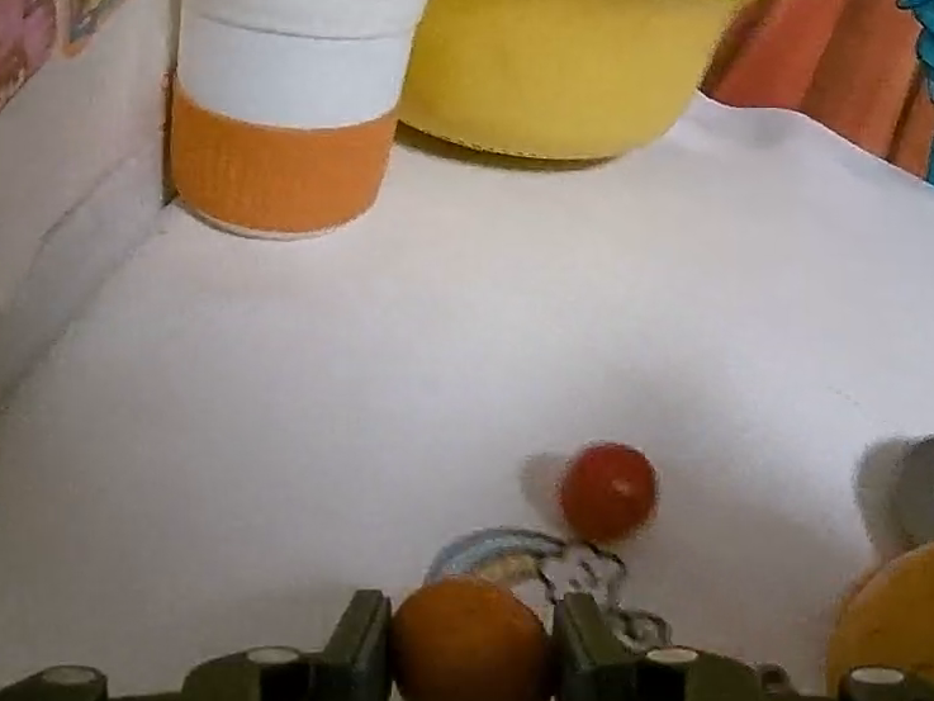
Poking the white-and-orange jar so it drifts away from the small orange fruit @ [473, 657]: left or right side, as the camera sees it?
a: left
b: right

b

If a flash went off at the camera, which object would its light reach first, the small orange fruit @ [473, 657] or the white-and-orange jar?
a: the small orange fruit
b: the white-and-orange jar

a

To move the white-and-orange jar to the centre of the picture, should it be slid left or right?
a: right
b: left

a

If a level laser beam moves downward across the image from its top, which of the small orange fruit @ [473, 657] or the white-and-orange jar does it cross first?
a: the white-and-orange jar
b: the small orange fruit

a

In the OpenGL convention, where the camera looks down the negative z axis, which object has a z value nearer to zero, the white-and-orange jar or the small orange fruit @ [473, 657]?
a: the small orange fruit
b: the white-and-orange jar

a

